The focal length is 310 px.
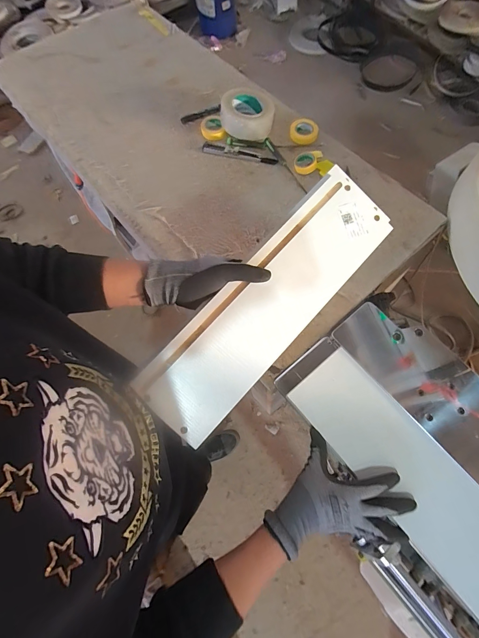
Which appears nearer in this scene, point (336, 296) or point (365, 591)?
point (336, 296)

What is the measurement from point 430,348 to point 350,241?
0.507m

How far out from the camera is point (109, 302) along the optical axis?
45.3 cm

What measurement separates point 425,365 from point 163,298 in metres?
0.715

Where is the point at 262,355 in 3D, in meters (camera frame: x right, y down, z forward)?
(0.038, 0.054, 0.449)

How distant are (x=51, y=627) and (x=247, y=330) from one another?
1.104 ft

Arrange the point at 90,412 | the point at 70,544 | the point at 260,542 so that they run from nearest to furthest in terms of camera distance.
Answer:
1. the point at 70,544
2. the point at 90,412
3. the point at 260,542

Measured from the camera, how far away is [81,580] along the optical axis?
209 millimetres

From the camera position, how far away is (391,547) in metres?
0.455

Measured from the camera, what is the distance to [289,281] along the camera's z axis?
45.5cm

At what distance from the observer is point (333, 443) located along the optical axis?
18.67 inches

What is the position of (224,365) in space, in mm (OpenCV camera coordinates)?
(-18, 68, 442)

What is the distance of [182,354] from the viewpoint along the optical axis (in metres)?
0.436

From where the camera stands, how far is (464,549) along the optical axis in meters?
0.404

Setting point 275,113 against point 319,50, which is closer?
point 275,113

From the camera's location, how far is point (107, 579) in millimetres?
232

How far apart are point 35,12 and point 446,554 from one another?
3097mm

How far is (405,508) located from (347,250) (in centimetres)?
39.1

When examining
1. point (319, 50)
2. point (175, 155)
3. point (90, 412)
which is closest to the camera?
point (90, 412)

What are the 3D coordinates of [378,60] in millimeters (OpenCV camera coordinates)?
(965, -1768, 2035)

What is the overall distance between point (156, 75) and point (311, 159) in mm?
532

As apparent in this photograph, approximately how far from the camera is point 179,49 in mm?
918

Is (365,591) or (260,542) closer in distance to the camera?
(260,542)
